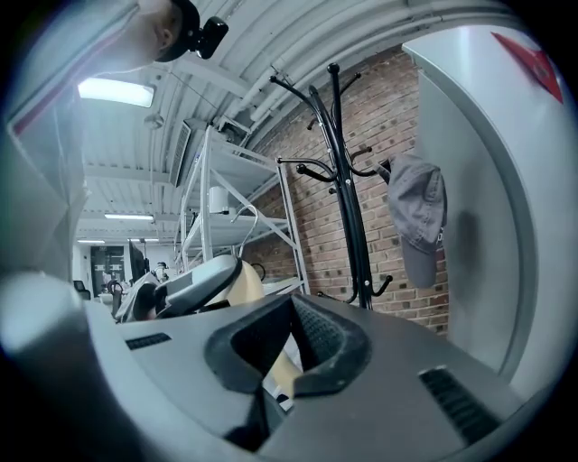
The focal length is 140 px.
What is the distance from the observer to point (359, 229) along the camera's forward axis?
0.305 meters

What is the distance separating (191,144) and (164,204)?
96.01 inches

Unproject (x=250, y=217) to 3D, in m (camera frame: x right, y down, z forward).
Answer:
(-0.230, -0.068, 0.769)

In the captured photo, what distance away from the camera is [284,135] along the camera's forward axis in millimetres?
1159

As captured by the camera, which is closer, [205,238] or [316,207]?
[205,238]

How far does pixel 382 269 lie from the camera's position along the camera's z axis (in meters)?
0.657

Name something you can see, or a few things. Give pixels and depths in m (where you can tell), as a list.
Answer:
- grey cap (417, 222): 0.184 m
- coat rack (349, 180): 0.304 m
- cream clothing (281, 369)

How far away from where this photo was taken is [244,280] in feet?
0.427

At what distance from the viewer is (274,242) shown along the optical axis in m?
1.233

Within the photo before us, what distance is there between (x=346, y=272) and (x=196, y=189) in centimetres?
130.9

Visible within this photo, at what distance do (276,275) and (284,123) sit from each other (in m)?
1.487

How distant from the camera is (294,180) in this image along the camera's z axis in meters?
1.076

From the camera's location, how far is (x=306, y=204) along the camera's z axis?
100.0cm

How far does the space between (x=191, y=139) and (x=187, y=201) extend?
79.7cm

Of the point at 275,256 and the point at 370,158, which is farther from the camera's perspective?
the point at 275,256

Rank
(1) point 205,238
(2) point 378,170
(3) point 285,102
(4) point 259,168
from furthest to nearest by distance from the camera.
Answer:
1. (3) point 285,102
2. (4) point 259,168
3. (1) point 205,238
4. (2) point 378,170

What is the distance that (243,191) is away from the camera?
1266 millimetres

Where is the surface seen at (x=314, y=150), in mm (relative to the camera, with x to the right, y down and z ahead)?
(183, -597, 947)
